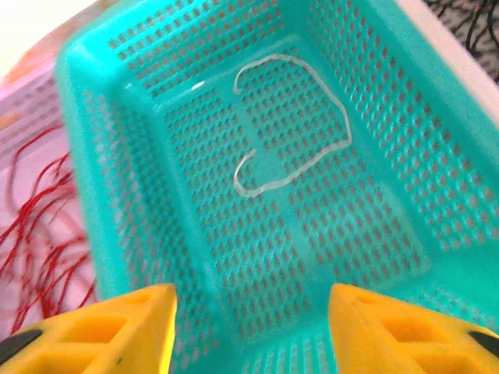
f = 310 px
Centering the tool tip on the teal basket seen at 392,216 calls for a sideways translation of 120 mm to the right.
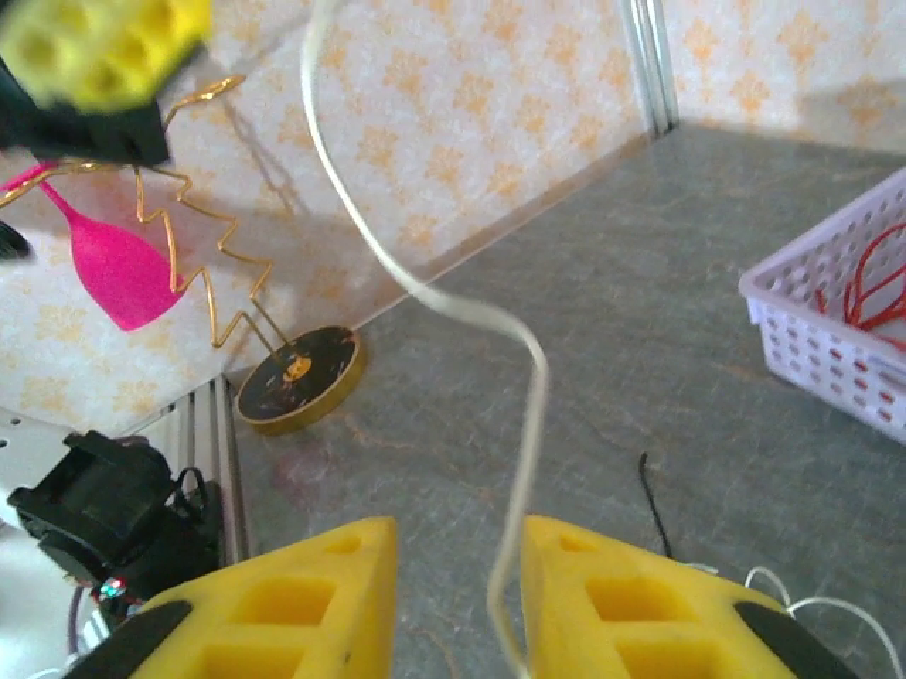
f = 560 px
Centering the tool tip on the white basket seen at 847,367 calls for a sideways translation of 225 mm to the right.
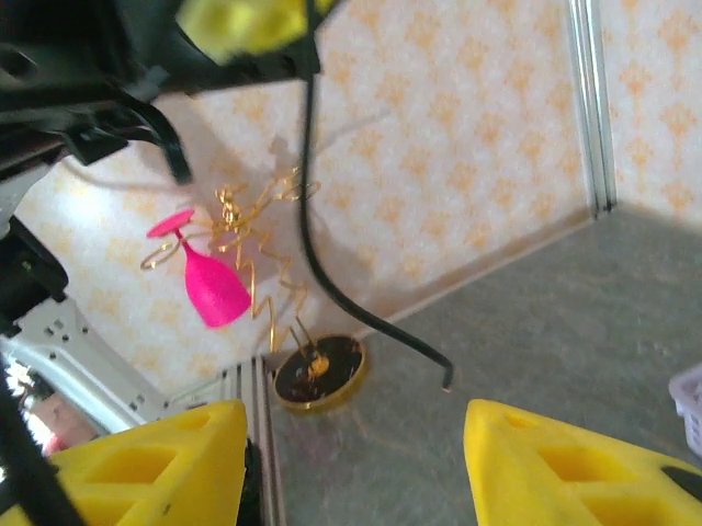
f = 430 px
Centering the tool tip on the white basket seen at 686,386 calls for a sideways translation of 291 mm to the right.
